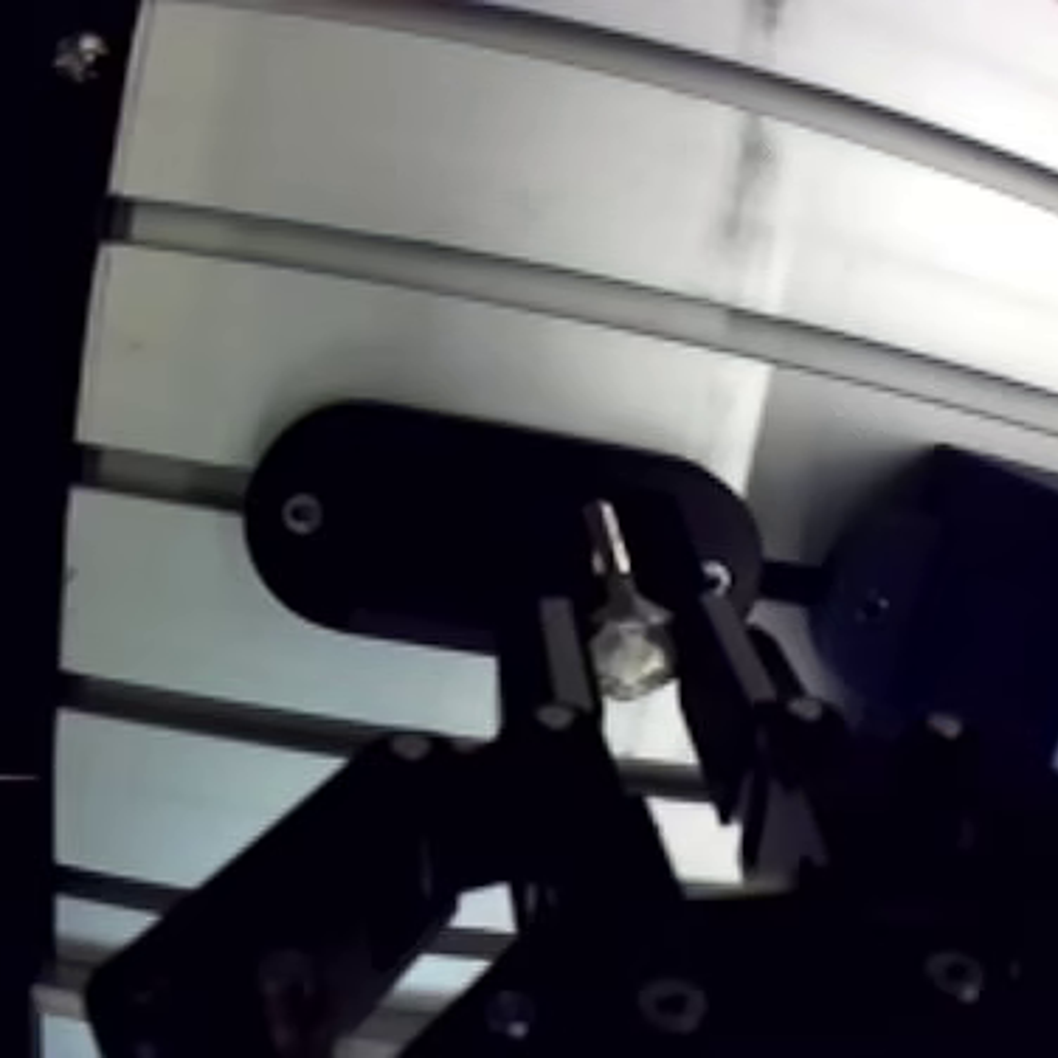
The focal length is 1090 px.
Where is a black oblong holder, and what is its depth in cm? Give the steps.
Position in the image: (415, 505)
Edge pixels: (246, 498), (757, 583)
Apparent size = √((757 - 246)² + (583 - 498)²) = 518 px
True size ≈ 10.3 cm
Distance = focal length · true size / apparent size = 1090 · 10.3 / 518 = 21.7 cm
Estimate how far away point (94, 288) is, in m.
0.202
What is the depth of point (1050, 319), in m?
0.214
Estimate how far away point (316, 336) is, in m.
0.207
